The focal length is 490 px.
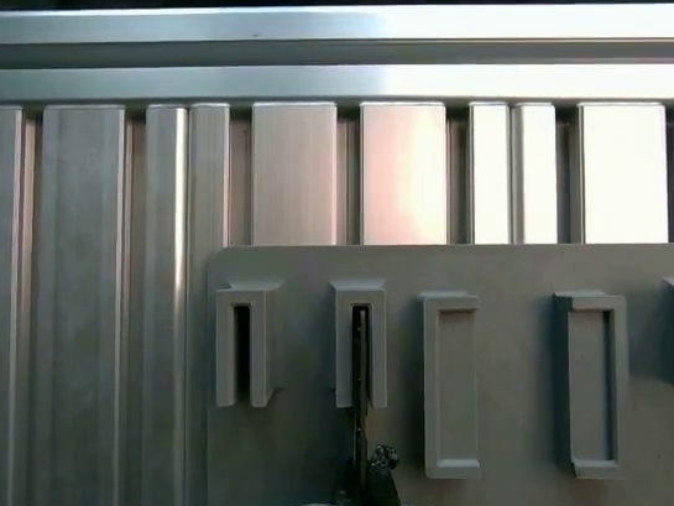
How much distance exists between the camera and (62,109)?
0.579 feet

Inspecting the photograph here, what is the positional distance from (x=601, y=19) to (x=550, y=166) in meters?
0.06

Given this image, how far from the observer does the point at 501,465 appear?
0.554 feet

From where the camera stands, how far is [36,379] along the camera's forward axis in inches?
6.77

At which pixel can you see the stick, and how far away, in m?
(359,359), 0.154 m

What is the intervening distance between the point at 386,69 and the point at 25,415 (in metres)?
0.18

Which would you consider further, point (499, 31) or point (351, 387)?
point (499, 31)

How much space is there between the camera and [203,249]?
0.17 meters

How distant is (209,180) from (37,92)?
2.86 inches

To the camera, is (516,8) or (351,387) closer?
(351,387)

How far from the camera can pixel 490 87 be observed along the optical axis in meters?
0.18

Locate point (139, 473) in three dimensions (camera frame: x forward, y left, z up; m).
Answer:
(0.173, 0.072, -0.080)

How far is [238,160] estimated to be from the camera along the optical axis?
0.18 m

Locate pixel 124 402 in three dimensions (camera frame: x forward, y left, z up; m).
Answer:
(0.173, 0.077, -0.054)

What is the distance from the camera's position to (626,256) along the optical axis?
0.17 m

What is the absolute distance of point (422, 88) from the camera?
7.02 inches

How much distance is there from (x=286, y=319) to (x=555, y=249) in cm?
9.6
